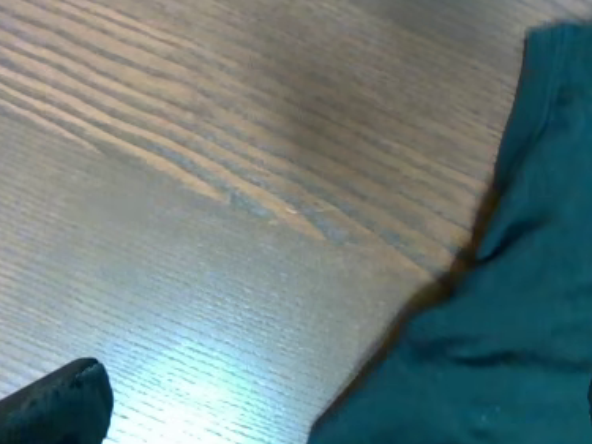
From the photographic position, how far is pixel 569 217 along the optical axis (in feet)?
0.995

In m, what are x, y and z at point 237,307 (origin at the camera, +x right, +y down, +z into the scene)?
(-0.032, 0.048, 0.297)

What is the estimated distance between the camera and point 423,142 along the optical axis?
1.004 feet

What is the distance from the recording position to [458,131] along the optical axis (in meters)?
0.307

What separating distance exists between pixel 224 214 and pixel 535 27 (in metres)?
0.230

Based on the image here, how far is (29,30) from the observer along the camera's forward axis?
30.7 cm

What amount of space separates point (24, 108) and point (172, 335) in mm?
153

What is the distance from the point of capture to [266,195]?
11.90 inches

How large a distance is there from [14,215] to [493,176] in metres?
0.277

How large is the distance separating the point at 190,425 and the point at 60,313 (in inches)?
3.68

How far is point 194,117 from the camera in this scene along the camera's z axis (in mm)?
305

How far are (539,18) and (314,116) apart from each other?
16.2 cm

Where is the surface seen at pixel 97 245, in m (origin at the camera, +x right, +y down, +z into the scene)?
(-0.109, 0.013, 0.299)

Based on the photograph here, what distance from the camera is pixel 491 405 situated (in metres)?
0.295

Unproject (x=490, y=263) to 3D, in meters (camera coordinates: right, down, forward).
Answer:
(0.118, 0.025, 0.300)

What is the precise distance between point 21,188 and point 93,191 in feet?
0.127

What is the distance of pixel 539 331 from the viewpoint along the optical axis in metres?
0.298

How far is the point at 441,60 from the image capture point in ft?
1.017
